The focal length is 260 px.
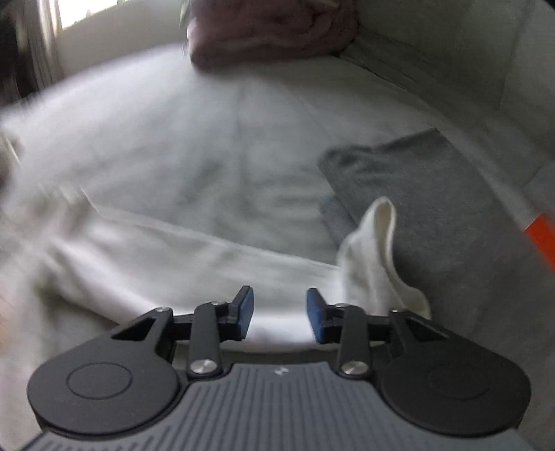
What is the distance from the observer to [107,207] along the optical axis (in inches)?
10.12

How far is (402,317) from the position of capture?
0.266ft

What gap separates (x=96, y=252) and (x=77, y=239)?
0.04 meters

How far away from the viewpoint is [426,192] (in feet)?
0.56

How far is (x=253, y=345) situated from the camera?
0.541 feet

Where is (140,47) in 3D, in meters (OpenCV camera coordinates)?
(-1.196, -1.579, 1.555)

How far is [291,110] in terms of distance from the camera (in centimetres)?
38.8

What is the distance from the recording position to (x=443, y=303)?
0.398 ft

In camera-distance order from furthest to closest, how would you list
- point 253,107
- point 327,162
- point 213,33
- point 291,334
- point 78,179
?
point 213,33 > point 253,107 > point 78,179 > point 327,162 > point 291,334

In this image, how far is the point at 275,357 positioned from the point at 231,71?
66.3 cm

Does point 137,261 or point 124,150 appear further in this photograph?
point 124,150

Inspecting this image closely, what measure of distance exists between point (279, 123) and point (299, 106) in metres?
0.07

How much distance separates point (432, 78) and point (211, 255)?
0.56 meters

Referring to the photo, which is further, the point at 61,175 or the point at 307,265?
the point at 61,175

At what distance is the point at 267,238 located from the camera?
0.753 feet

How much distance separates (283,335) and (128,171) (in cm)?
28.9

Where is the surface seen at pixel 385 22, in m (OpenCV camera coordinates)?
(0.288, -0.566, 0.483)

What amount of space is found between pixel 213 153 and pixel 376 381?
1.030ft

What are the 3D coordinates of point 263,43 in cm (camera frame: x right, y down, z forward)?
(-4.3, -52.6, 58.6)

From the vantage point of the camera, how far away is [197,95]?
464mm

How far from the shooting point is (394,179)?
0.18 m

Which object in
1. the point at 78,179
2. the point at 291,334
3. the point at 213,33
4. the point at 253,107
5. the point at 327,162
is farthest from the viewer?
the point at 213,33

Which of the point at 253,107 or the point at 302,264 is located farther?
the point at 253,107
